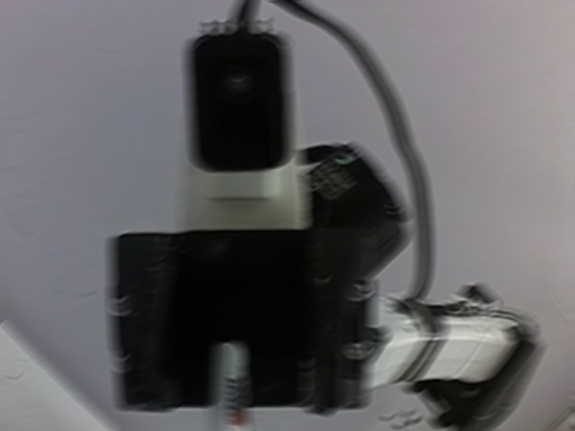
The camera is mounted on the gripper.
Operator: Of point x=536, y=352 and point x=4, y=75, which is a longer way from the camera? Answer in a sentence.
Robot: Of point x=536, y=352 and point x=4, y=75, the one sitting further away is point x=4, y=75.
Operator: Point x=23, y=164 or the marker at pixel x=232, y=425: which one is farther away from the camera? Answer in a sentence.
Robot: Measured from the camera, the farther of point x=23, y=164 and the marker at pixel x=232, y=425 is point x=23, y=164.
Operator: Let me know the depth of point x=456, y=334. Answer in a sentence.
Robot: Point x=456, y=334 sits 416 millimeters from the camera.
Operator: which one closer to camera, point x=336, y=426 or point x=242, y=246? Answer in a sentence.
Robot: Weighing point x=336, y=426 against point x=242, y=246 for camera distance, the nearer is point x=242, y=246.
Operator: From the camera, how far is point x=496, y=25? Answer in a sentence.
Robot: The z-distance from the camera to point x=496, y=25 is 661 millimeters.
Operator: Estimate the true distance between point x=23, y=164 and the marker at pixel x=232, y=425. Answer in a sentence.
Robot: The vector from point x=23, y=164 to the marker at pixel x=232, y=425 has a length of 691 millimeters.
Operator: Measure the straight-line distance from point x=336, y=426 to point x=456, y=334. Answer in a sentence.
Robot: Point x=456, y=334 lies at a distance from point x=336, y=426 of about 374 millimeters.
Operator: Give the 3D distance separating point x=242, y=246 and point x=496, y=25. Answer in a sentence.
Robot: Point x=496, y=25 lies at a distance from point x=242, y=246 of about 593 millimeters.
